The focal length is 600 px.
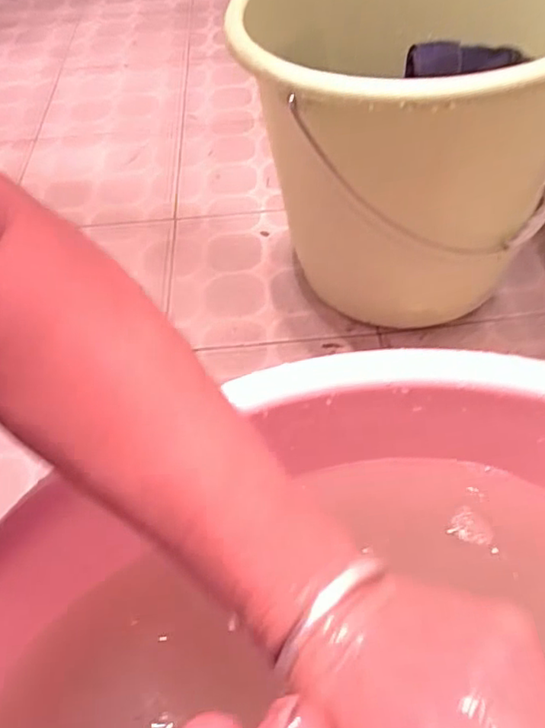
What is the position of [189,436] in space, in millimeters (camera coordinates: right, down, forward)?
(-34, 29, 245)

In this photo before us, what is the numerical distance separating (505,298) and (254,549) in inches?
21.59

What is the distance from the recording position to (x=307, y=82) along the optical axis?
44.6 centimetres

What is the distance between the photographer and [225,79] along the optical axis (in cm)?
106.8

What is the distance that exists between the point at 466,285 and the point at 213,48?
32.70 inches

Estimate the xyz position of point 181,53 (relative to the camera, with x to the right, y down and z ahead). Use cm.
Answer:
(-17.9, -61.2, 118.9)

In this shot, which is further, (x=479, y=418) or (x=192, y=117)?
(x=192, y=117)

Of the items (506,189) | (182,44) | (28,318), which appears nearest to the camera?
(28,318)

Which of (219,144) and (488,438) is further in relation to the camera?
(219,144)

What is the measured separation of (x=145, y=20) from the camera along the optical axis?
1.280m

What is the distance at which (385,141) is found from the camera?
1.531 feet

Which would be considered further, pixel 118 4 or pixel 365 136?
pixel 118 4

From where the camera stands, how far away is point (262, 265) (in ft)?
2.520

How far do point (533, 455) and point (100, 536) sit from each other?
0.900 ft

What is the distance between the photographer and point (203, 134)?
979mm

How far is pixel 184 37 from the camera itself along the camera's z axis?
121.2 centimetres

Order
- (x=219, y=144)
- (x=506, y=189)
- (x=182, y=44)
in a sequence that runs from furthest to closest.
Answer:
(x=182, y=44), (x=219, y=144), (x=506, y=189)

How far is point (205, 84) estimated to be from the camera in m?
1.072

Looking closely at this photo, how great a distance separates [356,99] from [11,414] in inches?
12.82

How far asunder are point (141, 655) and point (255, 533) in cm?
17.9

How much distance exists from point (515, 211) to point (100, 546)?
17.76 inches

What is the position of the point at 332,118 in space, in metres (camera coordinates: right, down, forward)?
(0.045, -0.185, 0.456)

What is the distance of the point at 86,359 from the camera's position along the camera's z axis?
0.245 m
